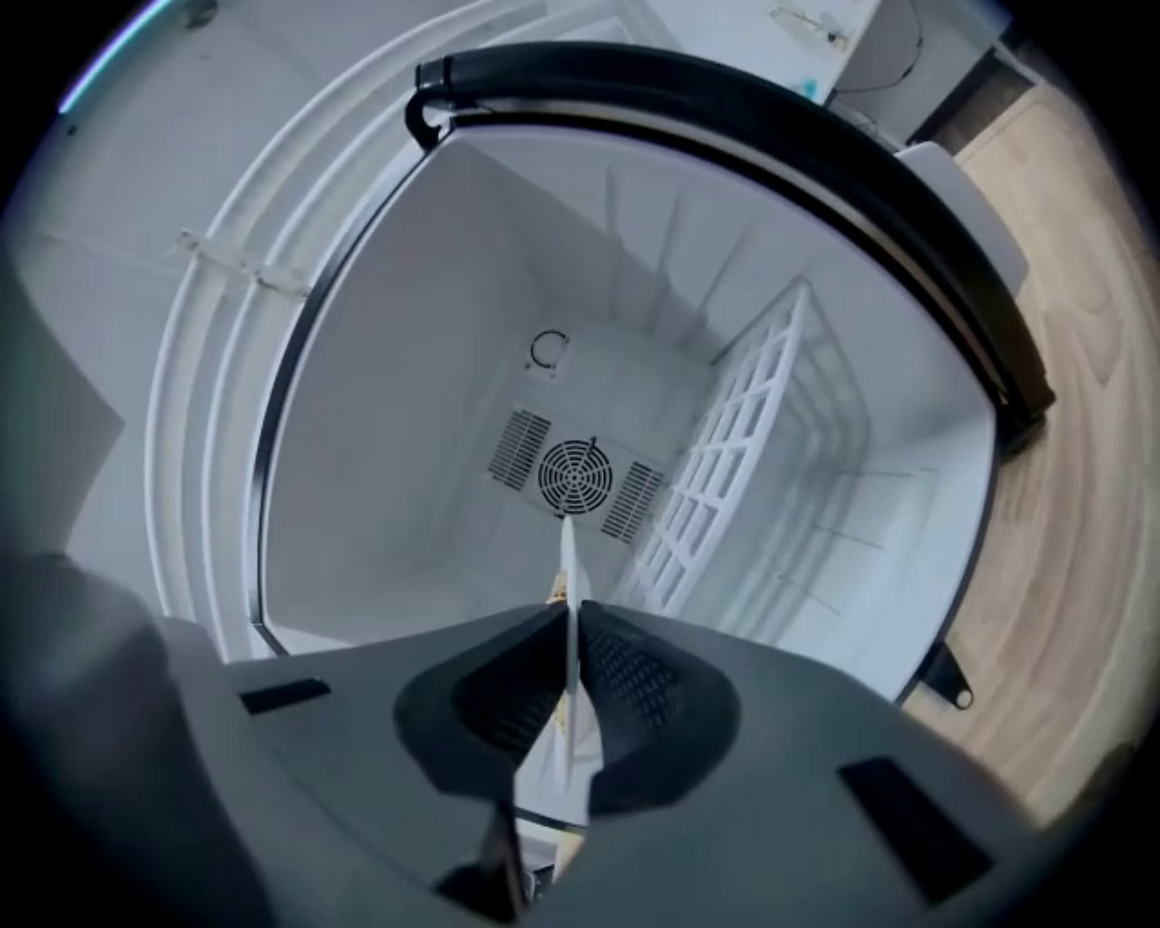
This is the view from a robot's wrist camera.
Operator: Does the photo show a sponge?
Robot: No
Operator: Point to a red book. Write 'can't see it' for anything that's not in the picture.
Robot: can't see it
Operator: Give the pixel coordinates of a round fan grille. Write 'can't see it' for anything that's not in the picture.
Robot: column 573, row 475
